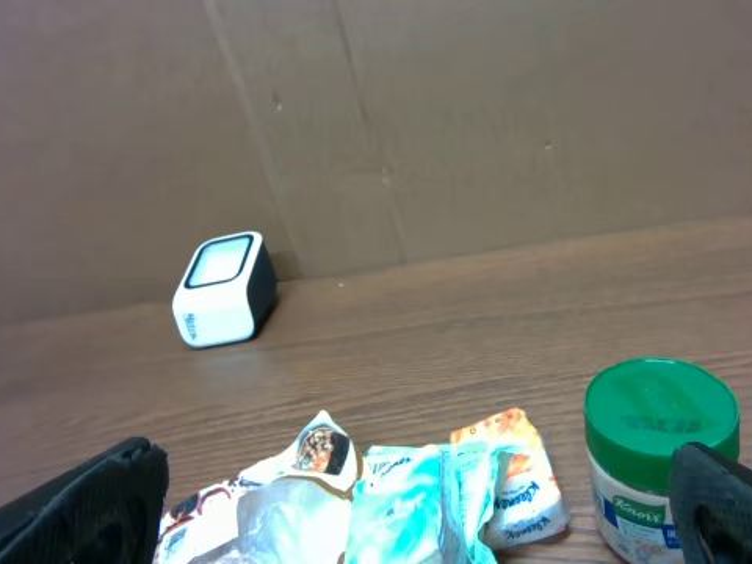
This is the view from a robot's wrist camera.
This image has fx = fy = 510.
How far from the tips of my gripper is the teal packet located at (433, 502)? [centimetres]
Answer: Approx. 14.4 cm
